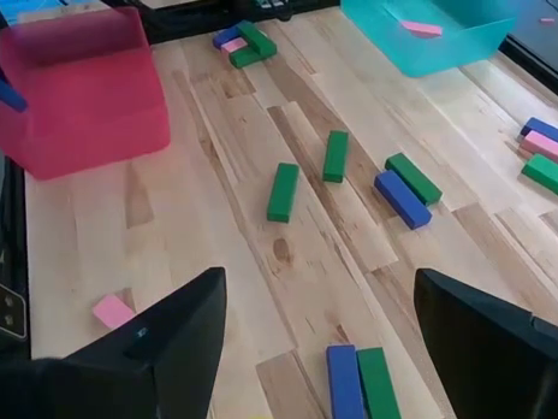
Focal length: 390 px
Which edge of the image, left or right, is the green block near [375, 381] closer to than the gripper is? right
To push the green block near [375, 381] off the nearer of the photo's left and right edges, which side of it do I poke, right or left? left
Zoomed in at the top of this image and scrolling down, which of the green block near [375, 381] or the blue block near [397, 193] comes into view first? the blue block
